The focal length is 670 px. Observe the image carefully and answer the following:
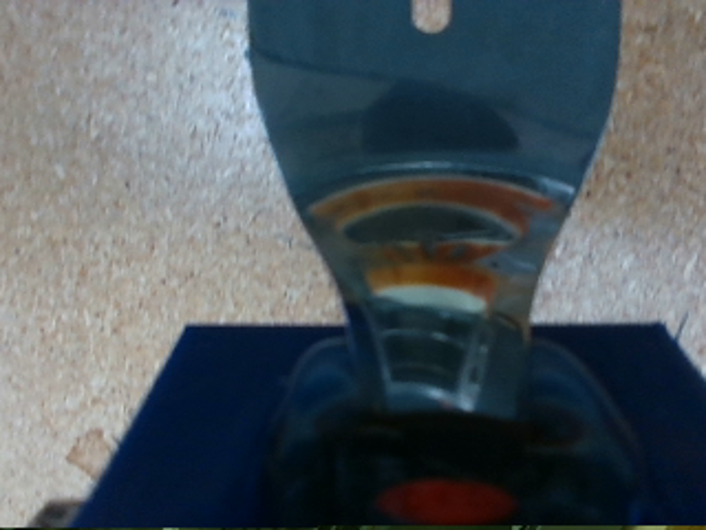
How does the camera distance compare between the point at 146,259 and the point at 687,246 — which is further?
the point at 146,259

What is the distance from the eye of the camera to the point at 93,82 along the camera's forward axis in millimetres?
171

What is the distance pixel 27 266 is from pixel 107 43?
0.065 m

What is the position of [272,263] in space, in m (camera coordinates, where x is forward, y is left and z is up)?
(0.174, 0.024, 0.000)

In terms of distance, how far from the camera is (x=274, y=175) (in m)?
0.168

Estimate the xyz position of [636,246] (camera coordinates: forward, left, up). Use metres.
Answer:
(0.158, -0.063, 0.004)

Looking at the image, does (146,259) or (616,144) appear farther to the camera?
(146,259)

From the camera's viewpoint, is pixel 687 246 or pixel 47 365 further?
pixel 47 365

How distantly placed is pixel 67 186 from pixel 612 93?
0.137m

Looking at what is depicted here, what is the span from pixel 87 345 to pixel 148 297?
0.025 m

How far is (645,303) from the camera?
16.0 cm

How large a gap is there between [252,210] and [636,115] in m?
0.093

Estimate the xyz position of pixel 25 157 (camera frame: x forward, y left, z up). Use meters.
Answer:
(0.179, 0.089, 0.028)

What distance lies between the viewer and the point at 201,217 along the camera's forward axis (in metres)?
0.175

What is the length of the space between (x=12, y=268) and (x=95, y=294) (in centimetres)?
2.5

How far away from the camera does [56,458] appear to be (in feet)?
0.656

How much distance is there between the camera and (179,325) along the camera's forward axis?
18.3 cm

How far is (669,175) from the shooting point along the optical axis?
15.3cm

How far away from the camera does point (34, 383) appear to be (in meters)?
0.195

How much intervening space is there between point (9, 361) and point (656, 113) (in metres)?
0.183

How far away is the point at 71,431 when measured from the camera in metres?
0.197
